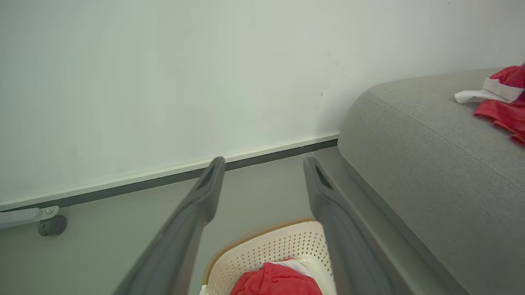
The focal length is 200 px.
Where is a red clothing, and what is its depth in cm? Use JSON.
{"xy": [276, 281], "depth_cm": 43.8}
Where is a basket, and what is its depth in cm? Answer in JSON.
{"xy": [292, 240], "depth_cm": 46.6}
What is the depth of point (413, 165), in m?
0.435
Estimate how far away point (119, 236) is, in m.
0.555
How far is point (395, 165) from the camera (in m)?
0.471
